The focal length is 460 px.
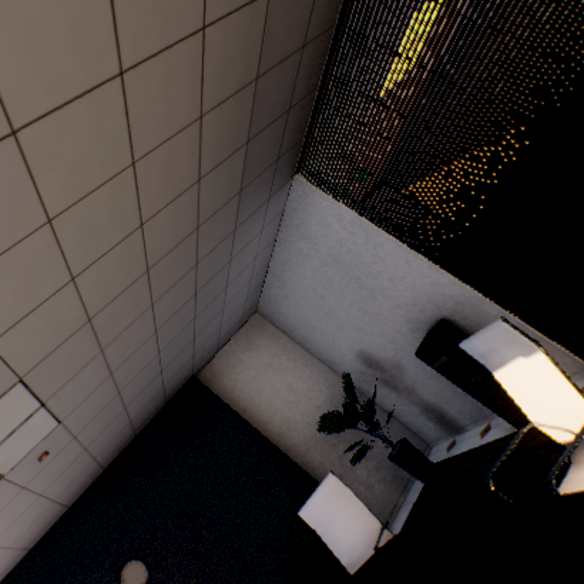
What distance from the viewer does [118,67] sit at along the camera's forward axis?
171 centimetres

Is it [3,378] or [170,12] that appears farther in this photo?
[3,378]

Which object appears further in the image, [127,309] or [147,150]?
[127,309]

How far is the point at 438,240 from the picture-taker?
3962 millimetres

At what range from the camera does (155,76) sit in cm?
192

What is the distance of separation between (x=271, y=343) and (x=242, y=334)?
44 centimetres

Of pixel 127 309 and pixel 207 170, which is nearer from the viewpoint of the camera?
pixel 207 170

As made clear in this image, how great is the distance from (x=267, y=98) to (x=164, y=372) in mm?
3094

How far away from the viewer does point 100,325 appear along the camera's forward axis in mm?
2928

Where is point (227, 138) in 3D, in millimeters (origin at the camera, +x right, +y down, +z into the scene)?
(-420, -975, 2815)

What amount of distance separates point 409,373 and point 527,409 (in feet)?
9.98

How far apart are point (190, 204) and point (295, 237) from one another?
2227 mm

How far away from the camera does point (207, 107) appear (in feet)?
7.90

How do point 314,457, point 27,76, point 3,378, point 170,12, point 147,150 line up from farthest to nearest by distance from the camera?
1. point 314,457
2. point 3,378
3. point 147,150
4. point 170,12
5. point 27,76

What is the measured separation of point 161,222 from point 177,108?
0.79m

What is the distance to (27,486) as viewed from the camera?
11.8 feet

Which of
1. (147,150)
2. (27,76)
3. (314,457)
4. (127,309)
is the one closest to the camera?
(27,76)

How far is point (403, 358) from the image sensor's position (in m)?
5.40

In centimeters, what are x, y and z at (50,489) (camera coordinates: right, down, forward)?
(-222, 180, 408)

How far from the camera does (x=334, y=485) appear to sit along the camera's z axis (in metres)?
3.78

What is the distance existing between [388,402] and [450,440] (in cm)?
85

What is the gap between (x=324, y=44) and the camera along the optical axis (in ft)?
10.4

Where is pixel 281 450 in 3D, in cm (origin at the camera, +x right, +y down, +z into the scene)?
(-16, 195, 577)
